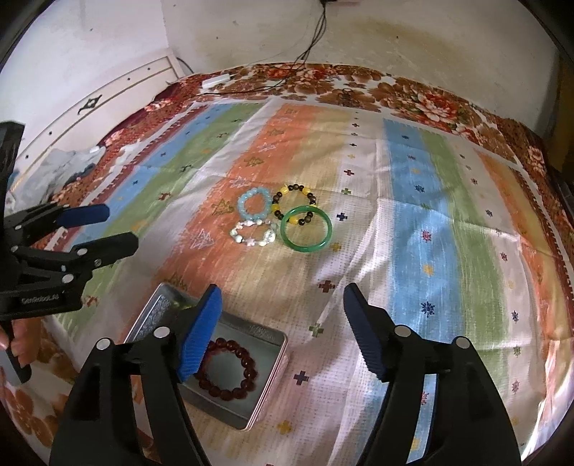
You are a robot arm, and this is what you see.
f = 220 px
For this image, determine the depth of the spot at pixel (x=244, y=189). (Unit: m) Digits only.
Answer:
0.379
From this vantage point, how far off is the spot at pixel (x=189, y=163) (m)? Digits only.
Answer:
0.443
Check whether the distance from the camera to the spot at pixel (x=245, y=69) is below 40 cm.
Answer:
no
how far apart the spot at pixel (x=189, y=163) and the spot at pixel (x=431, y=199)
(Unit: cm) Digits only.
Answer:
50.2
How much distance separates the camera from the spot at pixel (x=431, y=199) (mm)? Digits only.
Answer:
336
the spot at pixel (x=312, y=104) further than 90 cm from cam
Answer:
no
